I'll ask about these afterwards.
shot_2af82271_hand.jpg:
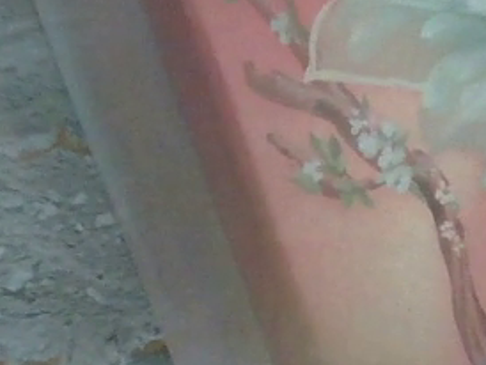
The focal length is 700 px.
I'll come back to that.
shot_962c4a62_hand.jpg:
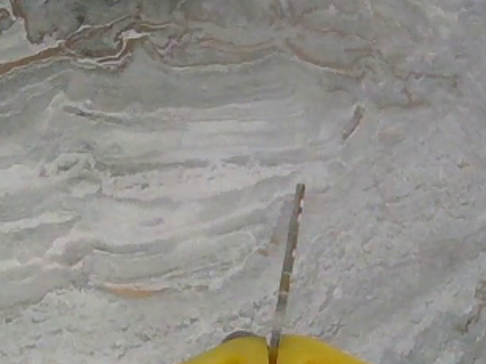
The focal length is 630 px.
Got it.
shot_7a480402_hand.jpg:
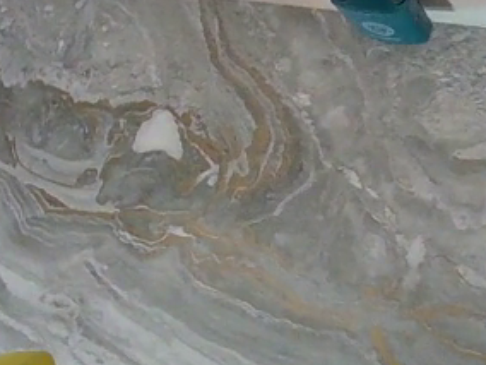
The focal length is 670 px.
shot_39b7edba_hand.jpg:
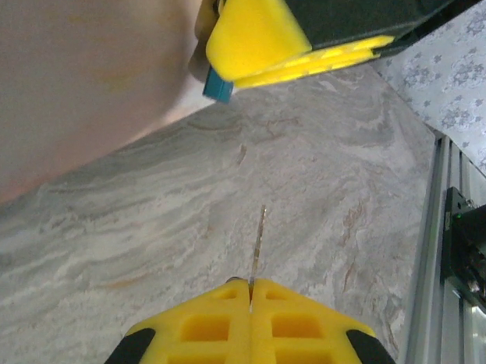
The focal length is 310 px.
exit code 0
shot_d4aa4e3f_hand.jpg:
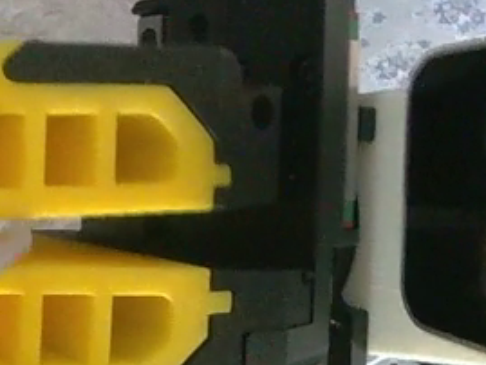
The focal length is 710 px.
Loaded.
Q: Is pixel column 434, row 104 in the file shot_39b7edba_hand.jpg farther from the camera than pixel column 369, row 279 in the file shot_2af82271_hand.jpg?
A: Yes.
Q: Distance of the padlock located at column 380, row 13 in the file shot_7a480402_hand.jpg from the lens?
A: Approximately 182 millimetres.
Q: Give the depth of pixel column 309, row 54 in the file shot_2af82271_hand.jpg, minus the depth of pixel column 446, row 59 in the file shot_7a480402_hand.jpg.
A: -120 millimetres.
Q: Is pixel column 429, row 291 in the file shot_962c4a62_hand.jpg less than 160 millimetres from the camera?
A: No.
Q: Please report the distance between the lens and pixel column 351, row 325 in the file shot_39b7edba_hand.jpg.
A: Approximately 65 millimetres.
